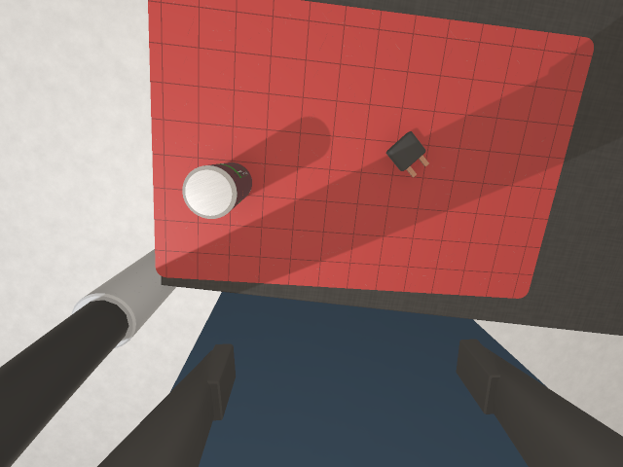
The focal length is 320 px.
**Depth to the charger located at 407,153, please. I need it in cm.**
42.8

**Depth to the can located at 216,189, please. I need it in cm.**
31.0

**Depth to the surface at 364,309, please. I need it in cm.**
111.7

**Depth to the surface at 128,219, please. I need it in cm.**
137.1

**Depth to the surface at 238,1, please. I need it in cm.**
38.8

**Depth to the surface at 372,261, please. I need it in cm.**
48.0

